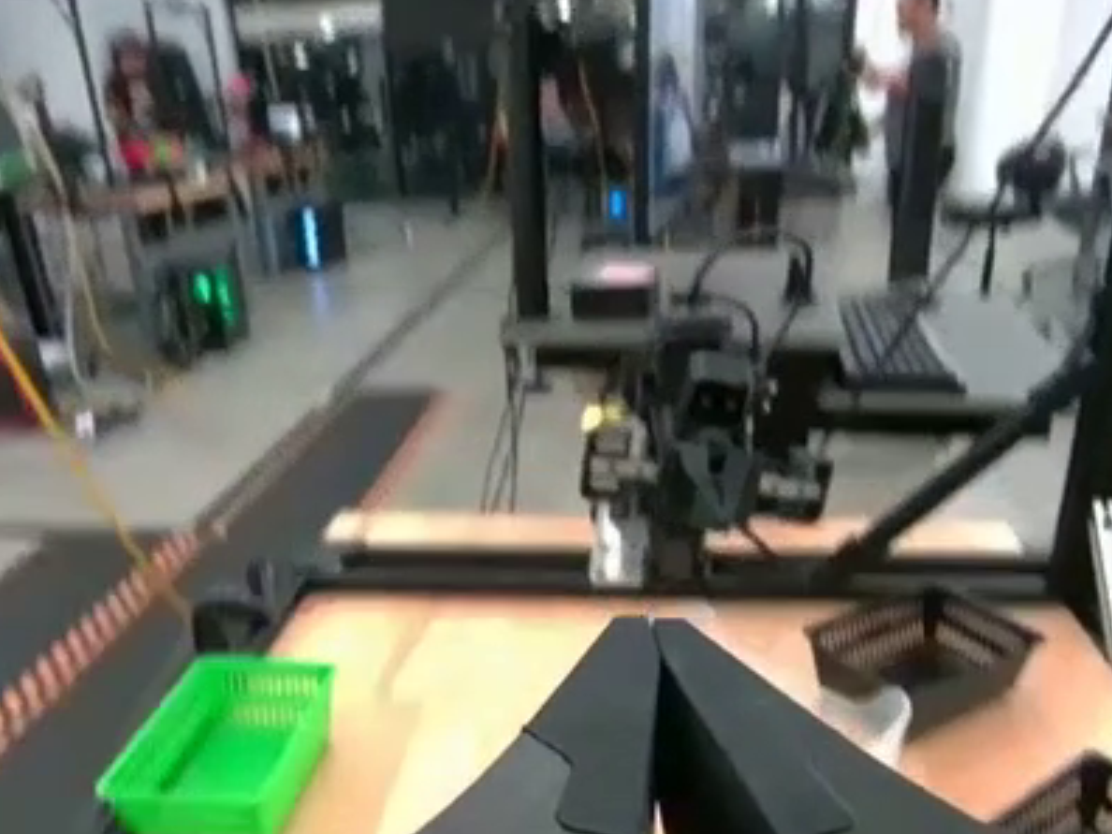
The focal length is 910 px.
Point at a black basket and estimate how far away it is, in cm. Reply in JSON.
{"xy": [930, 644], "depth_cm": 76.8}
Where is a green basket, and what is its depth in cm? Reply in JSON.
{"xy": [181, 801], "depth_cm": 56.4}
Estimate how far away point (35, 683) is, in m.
2.042
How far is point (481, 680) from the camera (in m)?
0.750
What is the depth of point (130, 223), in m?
3.657
